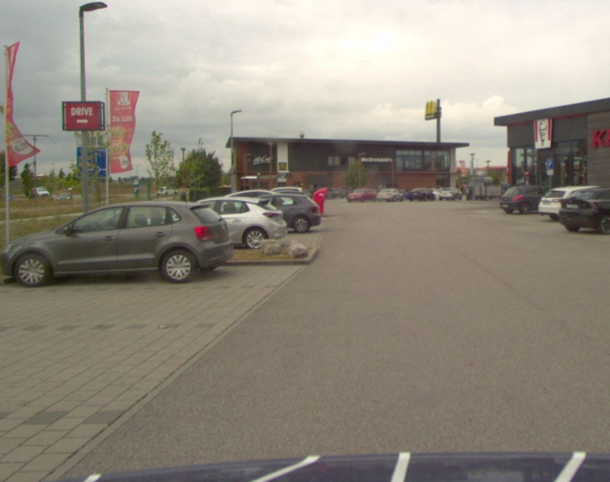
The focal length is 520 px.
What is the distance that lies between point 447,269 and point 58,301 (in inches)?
270

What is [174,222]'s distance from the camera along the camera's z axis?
970cm

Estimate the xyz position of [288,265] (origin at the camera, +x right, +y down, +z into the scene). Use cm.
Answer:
(-21, 50, 1178)

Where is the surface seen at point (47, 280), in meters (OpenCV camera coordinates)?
(-4.19, 0.61, 9.94)

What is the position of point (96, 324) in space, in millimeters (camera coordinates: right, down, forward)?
(-2608, 1054, 7648)

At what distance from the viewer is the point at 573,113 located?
1112 inches

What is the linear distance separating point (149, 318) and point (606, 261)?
8.93 meters

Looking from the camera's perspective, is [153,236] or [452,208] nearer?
[153,236]

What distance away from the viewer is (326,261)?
41.2 ft

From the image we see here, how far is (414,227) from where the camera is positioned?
21.0m

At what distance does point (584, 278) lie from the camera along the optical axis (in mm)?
8485

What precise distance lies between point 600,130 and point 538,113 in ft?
19.9

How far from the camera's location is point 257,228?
46.7 ft

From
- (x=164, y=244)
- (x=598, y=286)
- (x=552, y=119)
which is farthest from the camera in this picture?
(x=552, y=119)

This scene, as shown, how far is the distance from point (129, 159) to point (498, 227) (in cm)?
1734

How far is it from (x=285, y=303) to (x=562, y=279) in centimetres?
480

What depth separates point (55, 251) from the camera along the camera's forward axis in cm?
984

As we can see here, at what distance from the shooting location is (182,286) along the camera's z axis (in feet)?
31.6

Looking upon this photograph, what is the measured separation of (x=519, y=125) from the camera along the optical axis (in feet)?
113

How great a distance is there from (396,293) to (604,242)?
8.73 m

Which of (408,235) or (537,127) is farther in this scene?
(537,127)

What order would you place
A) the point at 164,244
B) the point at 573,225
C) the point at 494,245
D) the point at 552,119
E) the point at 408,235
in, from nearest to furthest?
the point at 164,244 < the point at 494,245 < the point at 573,225 < the point at 408,235 < the point at 552,119

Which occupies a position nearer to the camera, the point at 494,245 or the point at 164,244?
the point at 164,244
